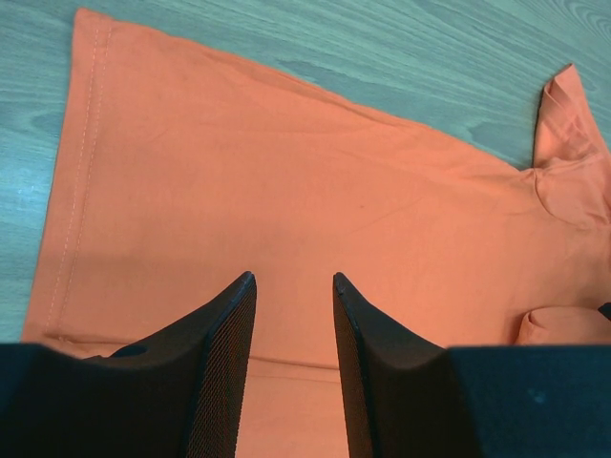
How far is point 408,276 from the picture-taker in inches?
12.56

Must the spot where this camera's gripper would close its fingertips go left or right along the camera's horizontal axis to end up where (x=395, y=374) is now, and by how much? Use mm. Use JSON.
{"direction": "right", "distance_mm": 16}

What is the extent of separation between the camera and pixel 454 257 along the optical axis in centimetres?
34.1

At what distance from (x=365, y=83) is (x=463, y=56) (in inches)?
4.58

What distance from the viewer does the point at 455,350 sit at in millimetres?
33

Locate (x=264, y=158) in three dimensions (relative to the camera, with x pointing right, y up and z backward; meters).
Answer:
(-0.030, 0.053, -0.264)

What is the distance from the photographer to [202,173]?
0.808ft

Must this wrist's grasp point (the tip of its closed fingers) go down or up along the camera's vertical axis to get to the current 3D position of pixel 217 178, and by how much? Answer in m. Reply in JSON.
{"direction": "up", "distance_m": 0.055}

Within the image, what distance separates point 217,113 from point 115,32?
0.07 meters

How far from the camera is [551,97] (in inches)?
14.86

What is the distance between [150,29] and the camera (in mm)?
231

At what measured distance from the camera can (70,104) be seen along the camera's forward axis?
21.4 cm

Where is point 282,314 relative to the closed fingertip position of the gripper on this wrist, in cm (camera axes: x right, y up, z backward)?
(-1.2, -4.0, -12.2)

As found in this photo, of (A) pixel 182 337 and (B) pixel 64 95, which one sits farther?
(B) pixel 64 95

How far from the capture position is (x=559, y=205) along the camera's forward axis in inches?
15.84

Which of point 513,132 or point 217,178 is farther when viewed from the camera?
point 513,132

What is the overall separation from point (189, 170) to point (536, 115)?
358mm

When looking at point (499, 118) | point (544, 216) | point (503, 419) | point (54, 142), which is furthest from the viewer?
point (544, 216)

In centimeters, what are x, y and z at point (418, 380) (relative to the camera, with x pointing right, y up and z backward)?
(1.3, -1.7, -4.2)

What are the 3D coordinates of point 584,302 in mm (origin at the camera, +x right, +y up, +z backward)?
(320, -80, -428)

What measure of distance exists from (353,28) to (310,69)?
0.05 metres

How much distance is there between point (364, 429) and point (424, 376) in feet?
0.11

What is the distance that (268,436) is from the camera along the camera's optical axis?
10.54 inches

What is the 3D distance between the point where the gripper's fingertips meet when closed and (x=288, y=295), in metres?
0.13

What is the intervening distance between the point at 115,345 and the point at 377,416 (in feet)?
0.71

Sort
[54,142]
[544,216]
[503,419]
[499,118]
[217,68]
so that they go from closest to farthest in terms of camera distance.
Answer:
[503,419] < [54,142] < [217,68] < [499,118] < [544,216]

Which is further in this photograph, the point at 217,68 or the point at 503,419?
the point at 217,68
